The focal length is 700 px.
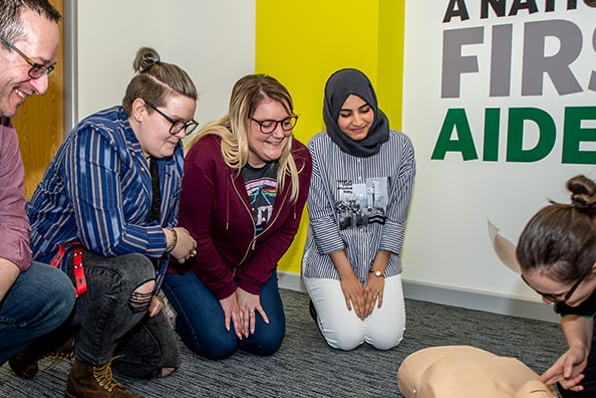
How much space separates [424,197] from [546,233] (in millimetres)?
2063

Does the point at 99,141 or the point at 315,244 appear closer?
the point at 99,141

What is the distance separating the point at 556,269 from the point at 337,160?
1501mm

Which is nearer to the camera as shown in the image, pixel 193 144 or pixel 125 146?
pixel 125 146

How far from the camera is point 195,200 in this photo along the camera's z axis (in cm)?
241

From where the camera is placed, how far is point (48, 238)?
2092 millimetres

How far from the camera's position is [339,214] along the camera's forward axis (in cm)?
286

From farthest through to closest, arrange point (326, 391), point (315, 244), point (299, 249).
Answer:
1. point (299, 249)
2. point (315, 244)
3. point (326, 391)

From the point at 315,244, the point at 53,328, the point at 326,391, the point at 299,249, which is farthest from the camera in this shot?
the point at 299,249

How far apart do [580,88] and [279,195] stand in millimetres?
1423

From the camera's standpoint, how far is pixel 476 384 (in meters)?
1.89

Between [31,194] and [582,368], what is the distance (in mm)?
3280

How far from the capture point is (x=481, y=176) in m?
3.35

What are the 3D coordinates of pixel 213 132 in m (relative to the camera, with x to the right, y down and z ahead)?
(-0.31, -0.24, 2.54)

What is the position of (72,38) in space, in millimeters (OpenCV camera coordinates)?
(-1313, -930, 4048)

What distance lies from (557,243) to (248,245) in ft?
4.39

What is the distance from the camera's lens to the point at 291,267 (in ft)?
12.6

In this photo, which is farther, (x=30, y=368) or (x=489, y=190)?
(x=489, y=190)

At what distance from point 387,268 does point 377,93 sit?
1050 mm

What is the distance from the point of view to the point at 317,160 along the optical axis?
2.89 meters

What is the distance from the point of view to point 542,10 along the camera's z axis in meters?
3.14

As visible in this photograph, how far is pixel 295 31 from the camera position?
379cm

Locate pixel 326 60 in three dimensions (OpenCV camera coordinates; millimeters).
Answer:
(145, -713, 3678)
